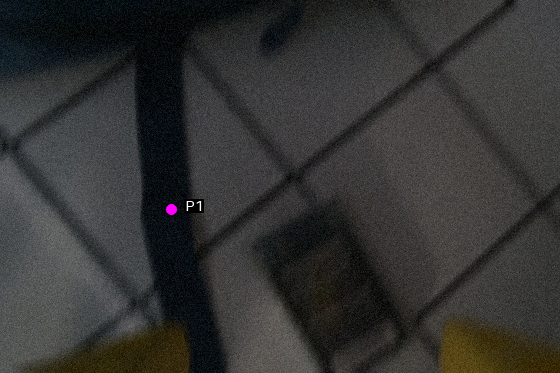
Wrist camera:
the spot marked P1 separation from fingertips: 4.7 inches
